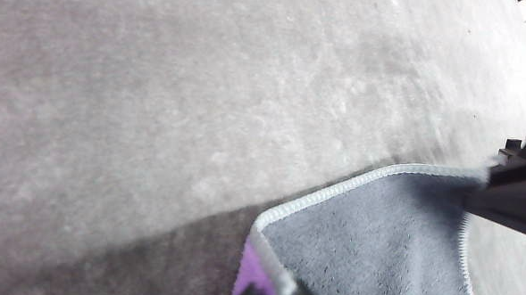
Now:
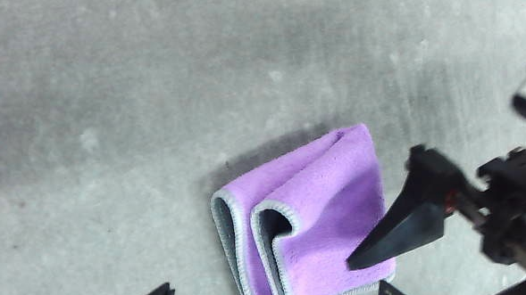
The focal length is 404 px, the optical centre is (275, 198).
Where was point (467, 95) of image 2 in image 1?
[496, 294]
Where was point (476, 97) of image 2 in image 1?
[503, 293]
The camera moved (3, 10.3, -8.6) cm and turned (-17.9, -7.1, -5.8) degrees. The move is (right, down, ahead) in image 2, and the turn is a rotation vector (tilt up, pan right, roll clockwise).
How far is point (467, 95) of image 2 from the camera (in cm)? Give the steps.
Same point in image 1: (496, 294)
Lens distortion: small
Corrected for the turn = (496, 294) rotated by (17.9, 7.1, 5.8) degrees = (552, 194)
Parallax in y = 194 − 95 = 99 px
Pixels from centre = 194 − 198 = -4 px
Depth = (focal length × move down − pixels from centre × move ahead) / parallax = (404 × 10.3 − (-4) × (-8.6)) / 99 = (4161.2 − 34.4) / 99 = 4126.8 / 99 = 41.7 cm
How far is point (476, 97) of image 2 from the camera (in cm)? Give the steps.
Same point in image 1: (503, 293)
Lens distortion: small
Corrected for the turn = (503, 293) rotated by (17.9, 7.1, 5.8) degrees = (560, 194)
Parallax in y = 194 − 97 = 97 px
Pixels from centre = 194 − 198 = -4 px
Depth = (focal length × move down − pixels from centre × move ahead) / parallax = (404 × 10.3 − (-4) × (-8.6)) / 97 = (4161.2 − 34.4) / 97 = 4126.8 / 97 = 42.5 cm
